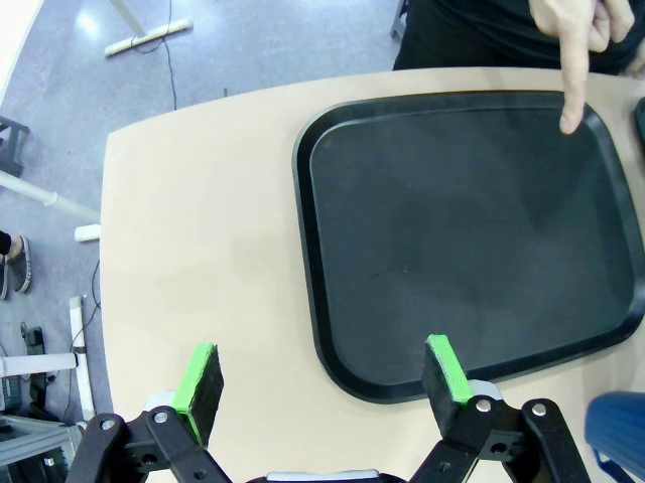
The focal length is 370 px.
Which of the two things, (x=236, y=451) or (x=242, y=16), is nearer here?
(x=236, y=451)

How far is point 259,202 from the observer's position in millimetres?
325

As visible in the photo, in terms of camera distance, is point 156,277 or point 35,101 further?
point 35,101

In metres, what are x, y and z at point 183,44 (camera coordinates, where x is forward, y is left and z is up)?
(1.423, 0.636, 0.943)

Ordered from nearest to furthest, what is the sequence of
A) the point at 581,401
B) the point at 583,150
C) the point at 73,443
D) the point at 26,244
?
the point at 581,401 → the point at 583,150 → the point at 73,443 → the point at 26,244

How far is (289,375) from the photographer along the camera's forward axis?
29.6cm

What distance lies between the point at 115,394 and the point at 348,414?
0.229 metres

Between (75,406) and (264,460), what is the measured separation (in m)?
1.386

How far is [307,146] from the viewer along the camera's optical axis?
322 millimetres

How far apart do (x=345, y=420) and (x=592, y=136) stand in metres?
0.384

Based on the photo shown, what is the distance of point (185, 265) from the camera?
32.1 cm

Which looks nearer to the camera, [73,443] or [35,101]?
[73,443]

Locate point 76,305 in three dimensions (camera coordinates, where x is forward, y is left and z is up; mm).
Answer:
(1200, 966, -225)

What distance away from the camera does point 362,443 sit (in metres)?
0.280

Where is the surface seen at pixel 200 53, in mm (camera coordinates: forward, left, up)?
(1400, 539, 865)

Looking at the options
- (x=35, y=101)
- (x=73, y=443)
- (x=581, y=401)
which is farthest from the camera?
(x=35, y=101)

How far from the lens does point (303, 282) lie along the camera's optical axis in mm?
309

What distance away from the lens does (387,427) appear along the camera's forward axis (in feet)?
0.922

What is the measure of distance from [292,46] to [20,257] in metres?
1.515

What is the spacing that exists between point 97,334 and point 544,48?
153.6cm

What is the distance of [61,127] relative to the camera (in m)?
1.425

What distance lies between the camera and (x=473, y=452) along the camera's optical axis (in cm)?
7.6

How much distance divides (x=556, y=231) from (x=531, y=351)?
4.48 inches
